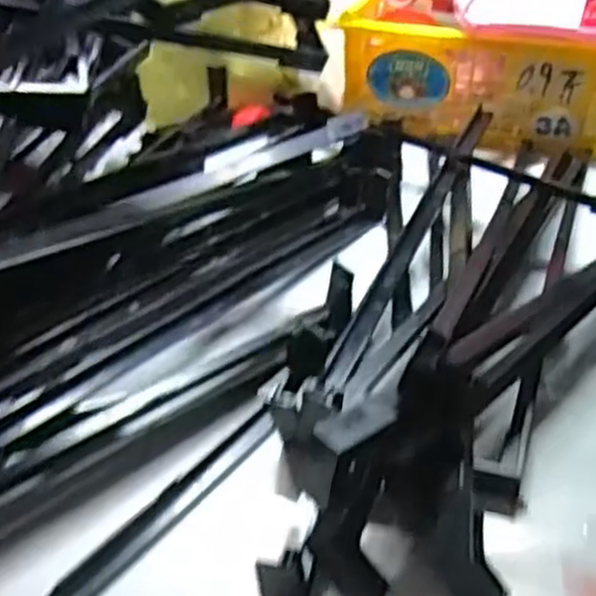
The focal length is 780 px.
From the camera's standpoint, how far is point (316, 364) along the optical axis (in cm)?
62.9

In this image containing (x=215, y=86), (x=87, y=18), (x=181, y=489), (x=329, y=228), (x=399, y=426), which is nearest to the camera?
(x=87, y=18)

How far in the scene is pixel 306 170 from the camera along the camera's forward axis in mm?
886

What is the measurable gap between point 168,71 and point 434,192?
415mm

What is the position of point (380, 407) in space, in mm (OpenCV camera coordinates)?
(54, 71, 508)

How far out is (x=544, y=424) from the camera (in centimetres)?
59.9

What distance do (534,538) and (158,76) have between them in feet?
2.454

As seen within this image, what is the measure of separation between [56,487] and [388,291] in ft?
1.055

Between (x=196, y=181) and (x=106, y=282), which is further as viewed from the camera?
(x=196, y=181)

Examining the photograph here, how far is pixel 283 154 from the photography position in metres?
0.878

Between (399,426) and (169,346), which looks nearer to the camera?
(399,426)

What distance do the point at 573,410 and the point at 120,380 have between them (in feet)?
1.180

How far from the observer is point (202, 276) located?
0.739 meters

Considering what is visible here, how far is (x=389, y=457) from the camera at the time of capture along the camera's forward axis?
1.638 ft

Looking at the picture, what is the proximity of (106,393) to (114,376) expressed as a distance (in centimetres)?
1.9

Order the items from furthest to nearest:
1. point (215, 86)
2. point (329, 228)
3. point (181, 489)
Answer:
1. point (215, 86)
2. point (329, 228)
3. point (181, 489)

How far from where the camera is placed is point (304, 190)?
845 millimetres

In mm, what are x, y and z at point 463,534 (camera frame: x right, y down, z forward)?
(99, 140, 459)

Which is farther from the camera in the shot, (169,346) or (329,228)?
(329,228)

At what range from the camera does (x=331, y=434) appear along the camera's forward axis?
484 mm

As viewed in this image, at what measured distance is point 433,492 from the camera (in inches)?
19.45

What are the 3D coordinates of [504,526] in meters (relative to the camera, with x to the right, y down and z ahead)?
(0.144, 0.158, 0.533)

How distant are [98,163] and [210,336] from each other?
0.962 ft
